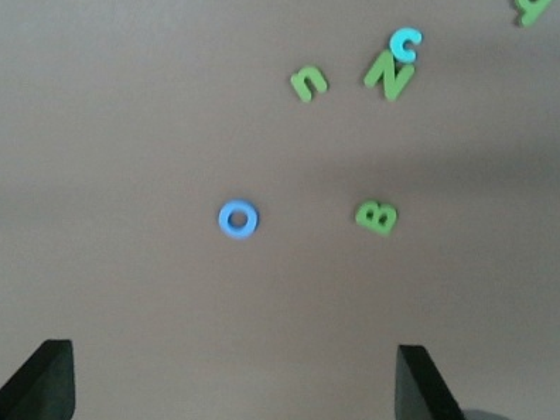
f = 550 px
- Distance from camera: which is greater, the point at (113, 406) or the point at (335, 91)?
- Probably the point at (113, 406).
- For this photo, is the point at (166, 358) or the point at (422, 166) closer to the camera?
- The point at (422, 166) is nearer.
- What's the depth of the point at (181, 340) in this frame, in centimetres? Roughly is fine.
- Approximately 52 centimetres.
- How far away from the viewer does the point at (168, 337) sit, in centimetres? Roughly is fine.
- Depth: 52 centimetres.
- Say how far the point at (166, 358) is from the point at (422, 166). In centimetres, please. Roughly is fine.
- 30 centimetres or so.
- Estimate depth: the point at (287, 293). In centimetres, please. Roughly is fine.
- I'd say 50 centimetres.
